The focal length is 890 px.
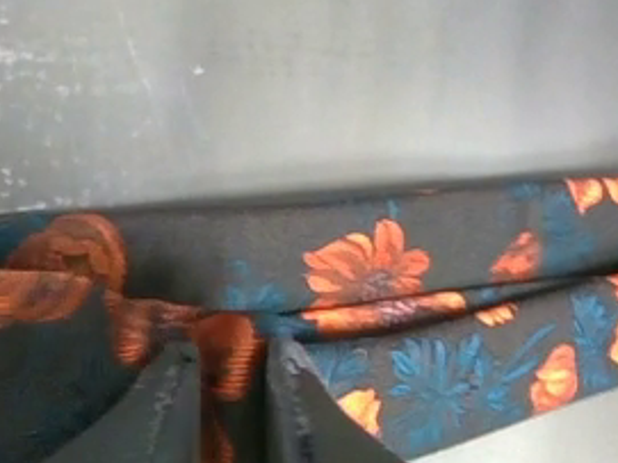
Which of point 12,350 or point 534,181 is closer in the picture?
point 12,350

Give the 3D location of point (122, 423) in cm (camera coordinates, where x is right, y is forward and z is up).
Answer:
(-2.2, 10.3, -2.3)

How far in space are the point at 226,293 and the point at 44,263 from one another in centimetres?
3.9

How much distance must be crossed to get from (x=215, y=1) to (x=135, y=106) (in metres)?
0.024

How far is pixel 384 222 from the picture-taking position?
7.51 inches

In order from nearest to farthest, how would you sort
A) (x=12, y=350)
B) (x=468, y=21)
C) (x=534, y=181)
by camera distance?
(x=12, y=350), (x=468, y=21), (x=534, y=181)

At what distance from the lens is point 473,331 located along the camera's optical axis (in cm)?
21.5

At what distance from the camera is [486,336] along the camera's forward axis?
21.8cm

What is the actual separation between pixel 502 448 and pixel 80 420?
0.150m

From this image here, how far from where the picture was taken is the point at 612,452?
0.997 ft

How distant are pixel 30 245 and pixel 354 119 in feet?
0.254

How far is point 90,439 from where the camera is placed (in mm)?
98

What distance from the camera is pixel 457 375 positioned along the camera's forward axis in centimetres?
21.1

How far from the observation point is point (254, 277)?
170mm

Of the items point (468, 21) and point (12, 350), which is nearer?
point (12, 350)

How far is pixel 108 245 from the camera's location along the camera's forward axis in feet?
0.484

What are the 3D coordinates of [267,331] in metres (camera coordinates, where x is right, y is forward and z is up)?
(-0.008, 0.174, -0.020)

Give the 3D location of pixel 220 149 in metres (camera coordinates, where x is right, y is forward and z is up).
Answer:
(-0.017, 0.165, 0.015)

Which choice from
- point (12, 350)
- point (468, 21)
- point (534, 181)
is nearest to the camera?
point (12, 350)

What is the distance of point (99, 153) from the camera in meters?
0.148

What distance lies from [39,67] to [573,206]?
15.3 cm

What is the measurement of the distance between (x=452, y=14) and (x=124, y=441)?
0.137m
